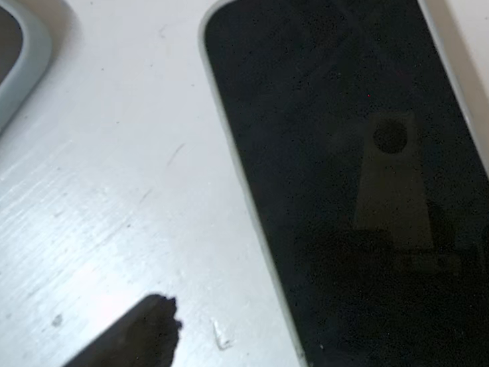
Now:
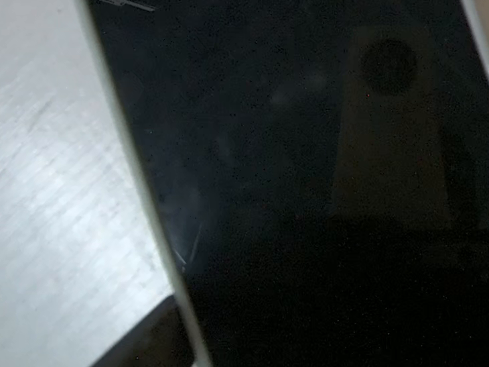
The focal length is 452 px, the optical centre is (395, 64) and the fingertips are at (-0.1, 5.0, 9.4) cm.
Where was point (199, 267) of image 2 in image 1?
[284, 255]
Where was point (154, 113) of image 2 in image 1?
[256, 152]
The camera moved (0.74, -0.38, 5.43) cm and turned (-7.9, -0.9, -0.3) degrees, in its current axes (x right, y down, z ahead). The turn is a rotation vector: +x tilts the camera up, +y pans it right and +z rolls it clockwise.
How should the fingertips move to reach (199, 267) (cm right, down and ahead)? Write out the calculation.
Match in image 1: (284, 255)
Lens distortion: small
Corrected for the turn = (284, 255) rotated by (7.9, 0.9, 0.3) degrees = (296, 184)
Parallax in x = 296 - 199 = 97 px
Pixels from centre = 296 - 395 = -99 px
Depth = (focal length * move right - pixels from centre * move ahead) / parallax = (452 * 0.74 - (-99) * 5.43) / 97 = (334.48 - (-537.57)) / 97 = 872.05 / 97 = 9.0 cm
Right of the camera ≈ -3.9 cm
Down from the camera ≈ 3.8 cm
From the fingertips = (right, down, depth) - fingertips = (-3.9, 3.8, 9.0) - (-0.1, 5.0, 9.4) = (-3.8, -1.2, -0.4) cm
Between the fingers? maybe
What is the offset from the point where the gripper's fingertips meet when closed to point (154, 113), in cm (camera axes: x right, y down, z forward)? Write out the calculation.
Match in image 1: (256, 152)
Lens distortion: small
Corrected for the turn = (256, 152) rotated by (7.9, 0.9, 0.3) degrees = (266, 88)
Parallax in x = 266 - 154 = 112 px
Pixels from centre = 266 - 395 = -129 px
Depth = (focal length * move right - pixels from centre * move ahead) / parallax = (452 * 0.74 - (-129) * 5.43) / 112 = (334.48 - (-700.47)) / 112 = 1034.95 / 112 = 9.2 cm
Right of the camera = (x - centre x) * depth / focal length = (154 - 395) * 9.2 / 452 = -4.9 cm
Down from the camera = (y - centre y) * depth / focal length = (113 - 64) * 9.2 / 452 = 1.0 cm
From the fingertips = (right, down, depth) - fingertips = (-4.9, 1.0, 9.2) - (-0.1, 5.0, 9.4) = (-4.8, -4.0, -0.2) cm
Between the fingers? no
